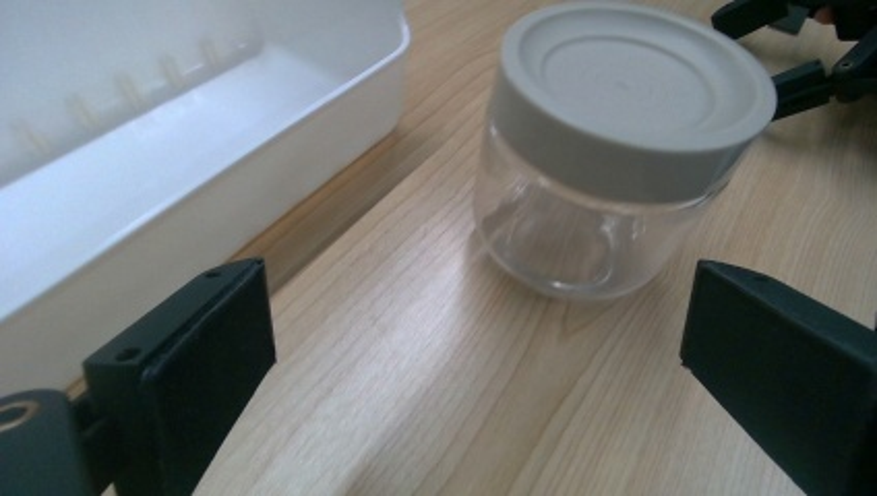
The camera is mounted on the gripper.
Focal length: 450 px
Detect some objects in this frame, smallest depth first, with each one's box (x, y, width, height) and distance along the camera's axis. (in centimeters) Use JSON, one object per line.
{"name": "clear jar with lid", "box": [474, 2, 302, 298], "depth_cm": 11.0}
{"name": "white plastic bin", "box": [0, 0, 410, 395], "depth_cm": 22.8}

